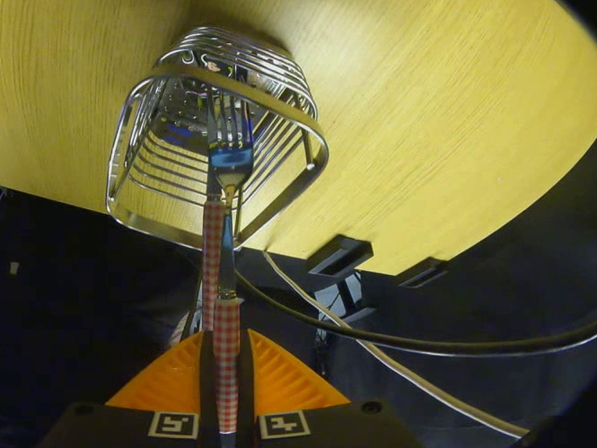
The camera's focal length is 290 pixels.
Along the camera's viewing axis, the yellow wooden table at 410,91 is 6.8 inches out.
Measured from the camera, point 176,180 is 9.7 inches away.
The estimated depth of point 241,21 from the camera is 5.0 inches.
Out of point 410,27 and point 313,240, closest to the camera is point 410,27.
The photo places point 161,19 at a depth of 4.6 inches.
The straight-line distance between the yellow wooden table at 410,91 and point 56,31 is 9.6 inches.
